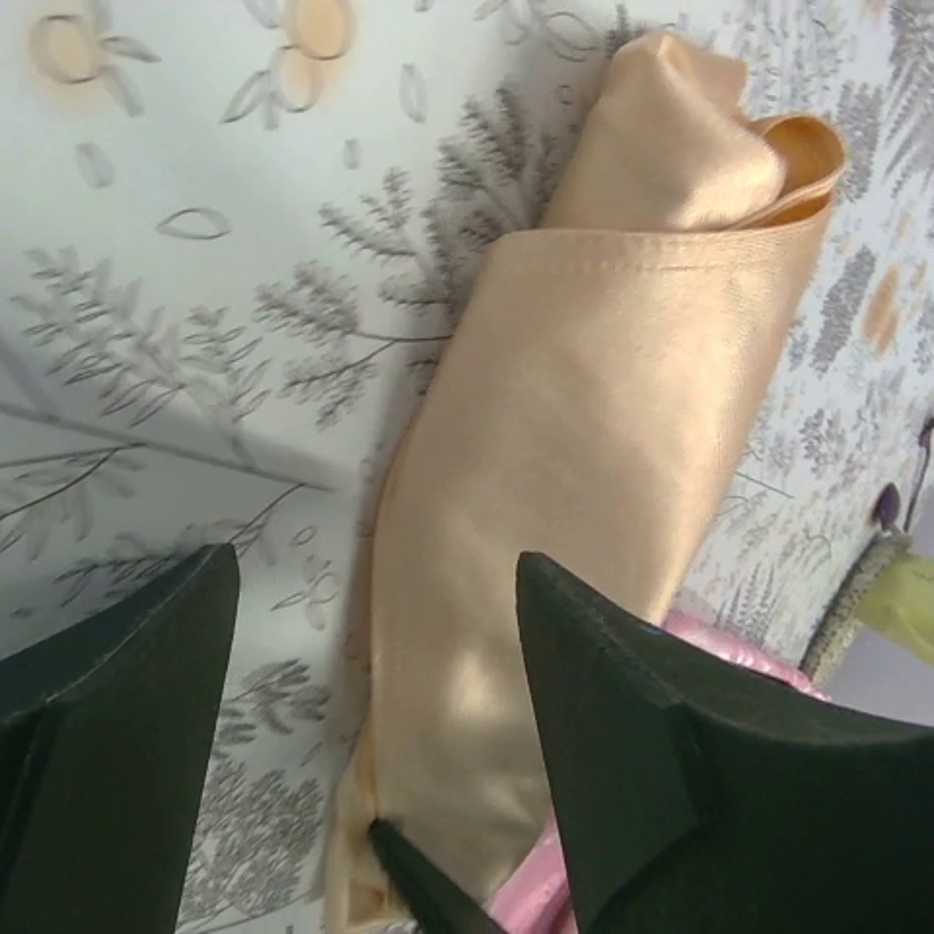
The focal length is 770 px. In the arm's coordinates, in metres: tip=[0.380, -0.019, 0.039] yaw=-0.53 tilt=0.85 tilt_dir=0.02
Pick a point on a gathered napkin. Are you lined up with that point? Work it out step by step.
Gathered napkin: at (578, 432)
Going straight down, the gripper lands at: (301, 524)
Offset right in the picture ~ 0.048 m
Offset up in the picture ~ 0.018 m
Picture right, in the arm's axes = (cos(yaw), sin(yaw)) = (cos(-0.53), sin(-0.53)) = (0.863, -0.506)
Picture up, in the arm's axes = (-sin(yaw), cos(yaw)) = (0.506, 0.863)
Move = offset right * picture right + offset up * picture up = 0.048 * (0.863, -0.506) + 0.018 * (0.506, 0.863) = (0.051, -0.009) m
New position = tip + move = (0.380, -0.019) + (0.051, -0.009) = (0.431, -0.028) m
Distance to move = sqrt(0.051**2 + (-0.009)**2) = 0.052 m
Lined up (within 0.02 m)? 0.052 >= 0.02, so no
